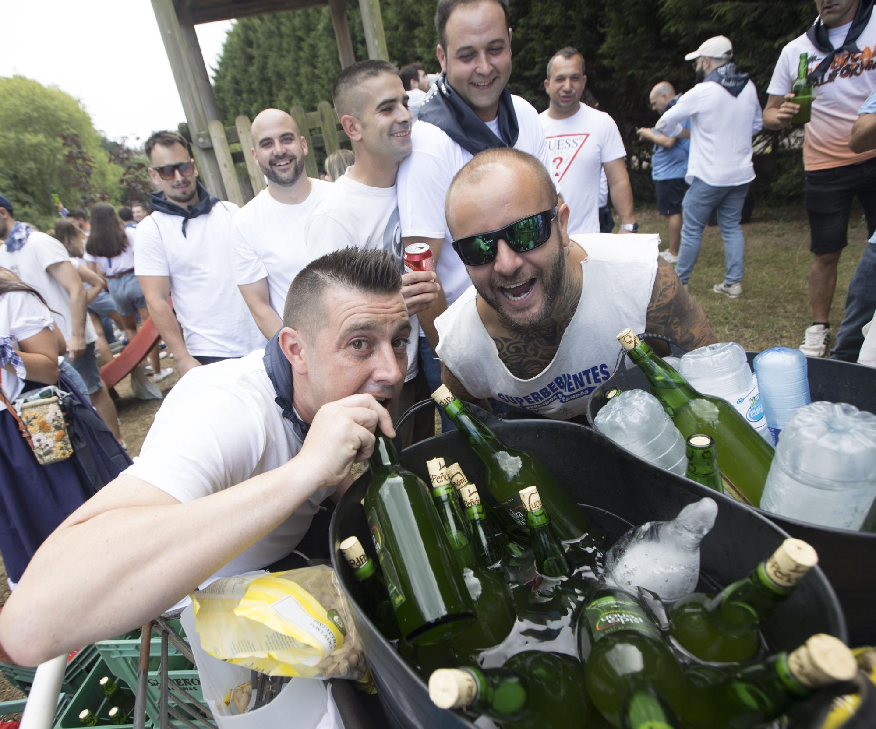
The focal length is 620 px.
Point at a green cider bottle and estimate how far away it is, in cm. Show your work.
Position in the image: (413, 552)
Endpoints: (375, 433), (443, 639)
Span in pixels = √((443 - 375)² + (639 - 433)²) = 217 px
Physical span ≈ 19.4 cm
Depth = focal length × physical span / span in pixels = 620 × 19.4 / 217 = 55.4 cm
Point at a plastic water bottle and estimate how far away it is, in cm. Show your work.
Position in the image: (662, 553)
Endpoints: (614, 584), (716, 515)
Span in pixels = √((716 - 614)² + (584 - 515)²) = 123 px
Physical span ≈ 10.6 cm
Depth = focal length × physical span / span in pixels = 620 × 10.6 / 123 = 53.4 cm
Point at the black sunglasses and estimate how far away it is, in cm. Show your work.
Position in the image: (509, 234)
Endpoints: (458, 255), (555, 216)
Span in pixels = √((555 - 458)² + (255 - 216)²) = 105 px
Physical span ≈ 14.7 cm
Depth = focal length × physical span / span in pixels = 620 × 14.7 / 105 = 86.8 cm
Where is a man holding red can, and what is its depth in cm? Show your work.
Position in the image: (376, 202)
Endpoints: (354, 63), (410, 441)
Span in pixels = √((410 - 354)² + (441 - 63)²) = 382 px
Physical span ≈ 88.2 cm
Depth = focal length × physical span / span in pixels = 620 × 88.2 / 382 = 143.2 cm
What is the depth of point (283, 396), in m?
0.86
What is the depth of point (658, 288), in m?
0.99
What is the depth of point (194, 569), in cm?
59.2
